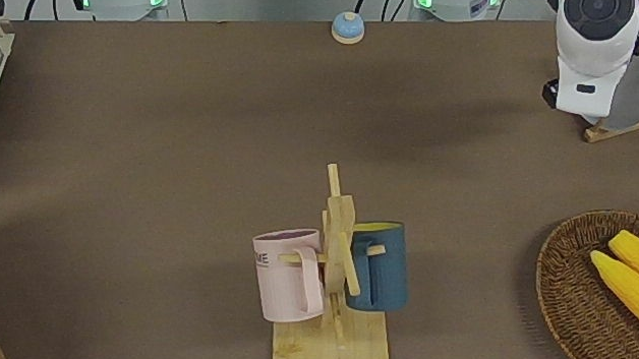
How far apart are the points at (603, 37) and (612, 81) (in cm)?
13.5
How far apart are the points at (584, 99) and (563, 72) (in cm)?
4.3
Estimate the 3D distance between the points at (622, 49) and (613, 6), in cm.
6.1
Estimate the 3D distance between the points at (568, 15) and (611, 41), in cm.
5.2
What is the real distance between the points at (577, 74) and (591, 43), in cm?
12.4
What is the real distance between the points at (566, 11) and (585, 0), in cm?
2.2
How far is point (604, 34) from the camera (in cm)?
66.6
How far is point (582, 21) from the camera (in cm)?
67.1
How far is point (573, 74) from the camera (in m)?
0.798
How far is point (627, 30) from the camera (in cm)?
66.7
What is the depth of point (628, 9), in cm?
65.5
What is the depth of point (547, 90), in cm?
91.0
